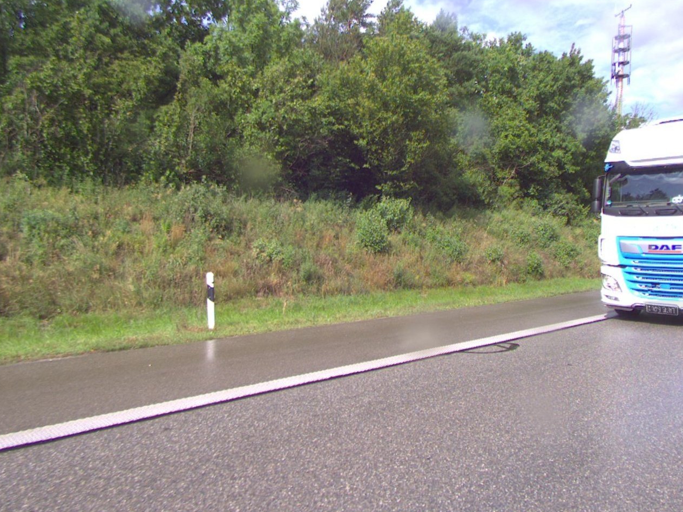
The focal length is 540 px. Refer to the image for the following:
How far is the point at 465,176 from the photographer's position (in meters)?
25.1

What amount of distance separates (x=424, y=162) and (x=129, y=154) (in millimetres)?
11193

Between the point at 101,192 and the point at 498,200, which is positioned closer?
the point at 101,192

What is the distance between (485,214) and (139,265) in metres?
18.0

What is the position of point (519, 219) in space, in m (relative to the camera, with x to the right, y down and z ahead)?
(8.75, -1.72, 26.85)

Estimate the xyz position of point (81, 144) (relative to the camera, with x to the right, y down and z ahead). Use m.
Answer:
(-7.59, -3.12, 15.19)

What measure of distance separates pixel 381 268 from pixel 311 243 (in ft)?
7.36

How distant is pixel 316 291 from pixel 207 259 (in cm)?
296

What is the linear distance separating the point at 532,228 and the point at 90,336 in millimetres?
20705

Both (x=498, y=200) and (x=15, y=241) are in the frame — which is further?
(x=498, y=200)

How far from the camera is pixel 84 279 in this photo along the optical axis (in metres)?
10.5

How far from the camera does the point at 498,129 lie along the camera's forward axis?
101 ft

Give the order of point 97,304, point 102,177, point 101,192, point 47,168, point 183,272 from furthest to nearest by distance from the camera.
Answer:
point 47,168, point 102,177, point 101,192, point 183,272, point 97,304

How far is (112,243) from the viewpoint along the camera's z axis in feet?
38.9

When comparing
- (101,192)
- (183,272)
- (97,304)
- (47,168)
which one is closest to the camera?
(97,304)

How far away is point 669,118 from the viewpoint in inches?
421

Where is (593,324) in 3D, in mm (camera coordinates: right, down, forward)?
(4544, 1191, 10008)

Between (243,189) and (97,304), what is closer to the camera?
(97,304)

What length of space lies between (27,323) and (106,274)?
6.74ft

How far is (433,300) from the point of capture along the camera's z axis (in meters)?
14.0

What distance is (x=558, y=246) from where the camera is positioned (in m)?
25.1

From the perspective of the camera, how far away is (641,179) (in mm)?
11770

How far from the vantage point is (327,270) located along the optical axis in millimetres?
15018
